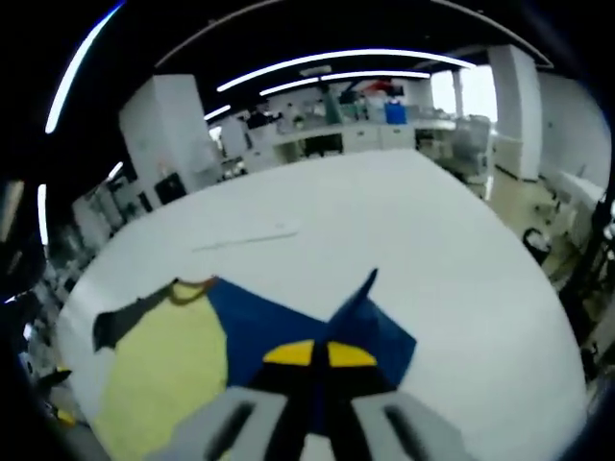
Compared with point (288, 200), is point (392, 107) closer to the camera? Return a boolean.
False
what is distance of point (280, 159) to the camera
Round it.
About 2.2 m.
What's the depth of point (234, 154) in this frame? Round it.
About 2.1 m.
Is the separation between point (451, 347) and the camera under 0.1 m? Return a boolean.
False
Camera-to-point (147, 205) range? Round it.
About 2.4 m.
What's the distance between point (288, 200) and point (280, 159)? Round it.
About 1.9 m.
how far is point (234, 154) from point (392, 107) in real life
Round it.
About 2.0 m.
